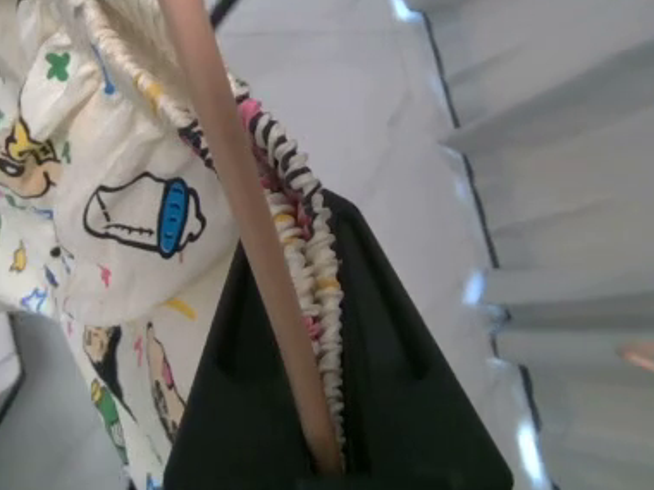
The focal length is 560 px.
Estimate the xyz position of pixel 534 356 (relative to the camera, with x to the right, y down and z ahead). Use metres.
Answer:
(0.481, 0.262, 1.401)

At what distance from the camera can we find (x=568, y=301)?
1261 millimetres

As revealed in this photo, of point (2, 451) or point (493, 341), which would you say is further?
point (493, 341)

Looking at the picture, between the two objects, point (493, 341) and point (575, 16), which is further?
point (493, 341)

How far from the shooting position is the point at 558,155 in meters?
1.243

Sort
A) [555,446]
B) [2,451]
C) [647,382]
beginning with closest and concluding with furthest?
[2,451] < [647,382] < [555,446]

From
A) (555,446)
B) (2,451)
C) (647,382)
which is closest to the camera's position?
(2,451)

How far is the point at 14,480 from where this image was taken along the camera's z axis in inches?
34.34

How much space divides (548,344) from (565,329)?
0.231ft

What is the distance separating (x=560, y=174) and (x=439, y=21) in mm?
555

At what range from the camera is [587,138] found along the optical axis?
1.161 metres

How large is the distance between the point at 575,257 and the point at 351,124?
0.581 meters

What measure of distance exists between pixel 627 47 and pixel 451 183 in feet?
1.943

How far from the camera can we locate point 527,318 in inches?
55.08

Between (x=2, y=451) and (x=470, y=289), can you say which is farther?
(x=470, y=289)

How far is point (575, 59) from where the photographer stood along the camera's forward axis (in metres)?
1.162

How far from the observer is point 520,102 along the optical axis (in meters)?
1.271

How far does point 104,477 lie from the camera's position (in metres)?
0.949

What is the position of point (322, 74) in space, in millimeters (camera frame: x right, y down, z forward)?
(-13, -422, 1382)

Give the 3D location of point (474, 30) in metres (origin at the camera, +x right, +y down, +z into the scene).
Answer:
(0.357, -0.530, 1.411)

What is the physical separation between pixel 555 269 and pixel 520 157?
0.264m

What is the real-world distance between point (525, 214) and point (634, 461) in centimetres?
54.1

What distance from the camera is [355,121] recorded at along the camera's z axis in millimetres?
1412
